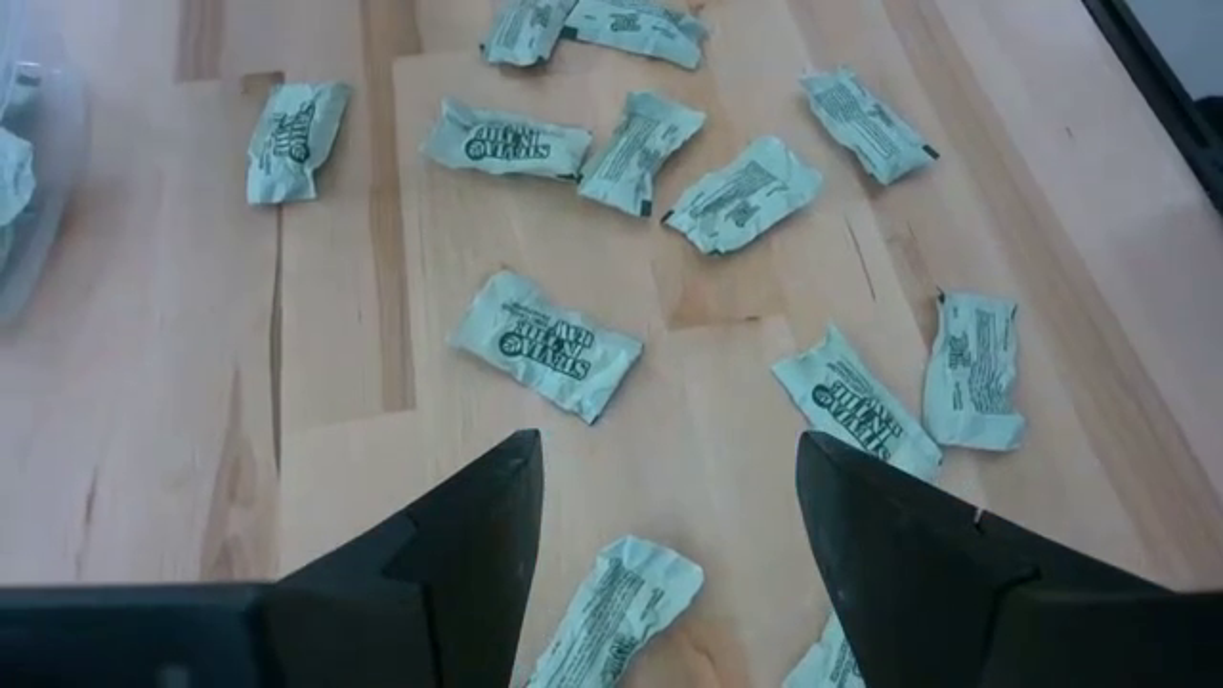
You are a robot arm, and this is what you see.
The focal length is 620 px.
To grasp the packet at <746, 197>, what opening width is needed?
approx. 29 millimetres
